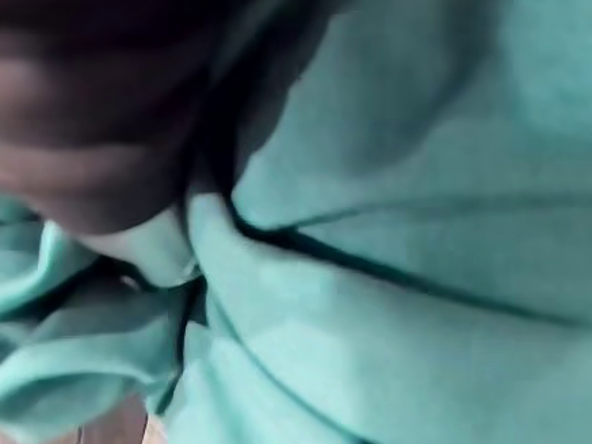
Distance between point [369, 108] and point [106, 136] please
Measure in centimeters. Round it. Just the number. Answer: 4
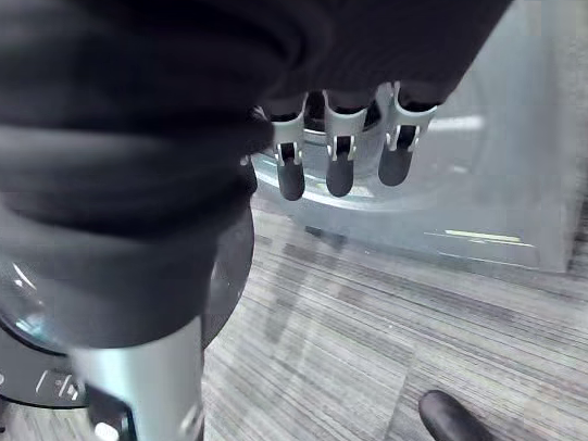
Distance between point [426, 290] and point [251, 105] please
Measure in centimeters. Round it. Just the number. Answer: 59
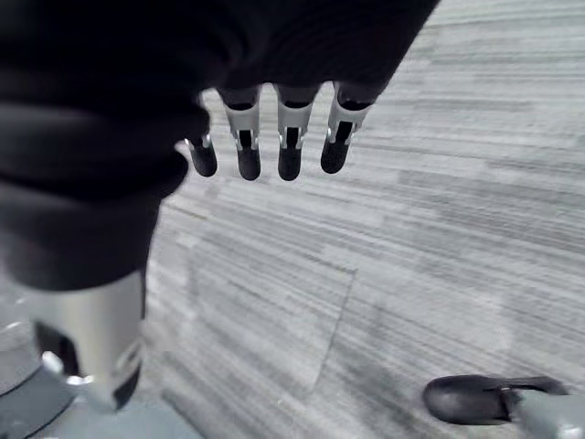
Distance between point [547, 158] and point [208, 68] please
Measure in centimeters. Round it. Just the number. Answer: 59
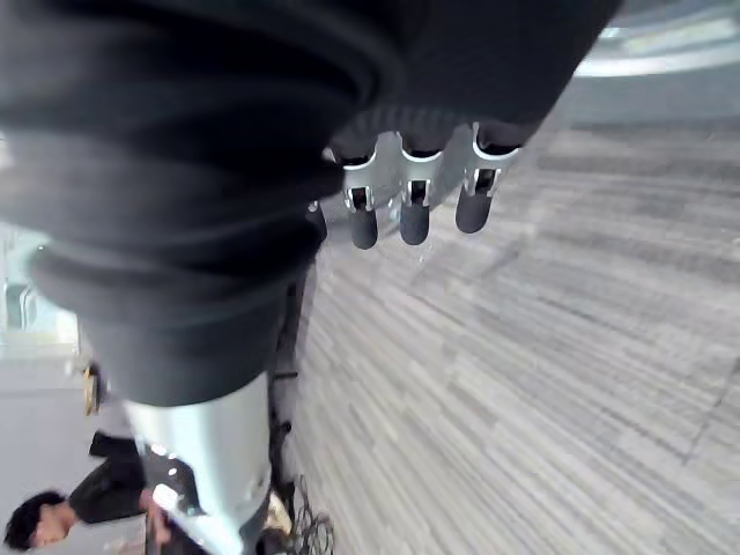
Distance between point [437, 405] and point [633, 189] please
Measure in centimeters. Round it. Just the number. Answer: 59
